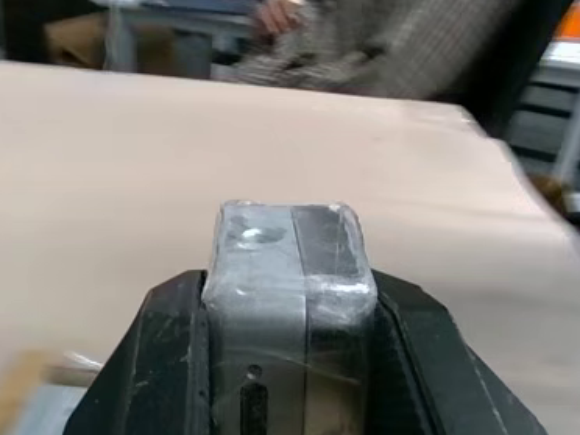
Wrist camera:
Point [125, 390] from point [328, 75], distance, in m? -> Approximately 0.828 m.
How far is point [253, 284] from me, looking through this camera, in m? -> Approximately 0.083 m.
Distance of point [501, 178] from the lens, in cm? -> Approximately 49.6 cm.
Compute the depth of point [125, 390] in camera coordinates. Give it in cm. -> Approximately 6.5 cm.
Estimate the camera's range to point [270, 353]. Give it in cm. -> Approximately 8.2 cm.
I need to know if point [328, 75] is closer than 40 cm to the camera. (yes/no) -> No.
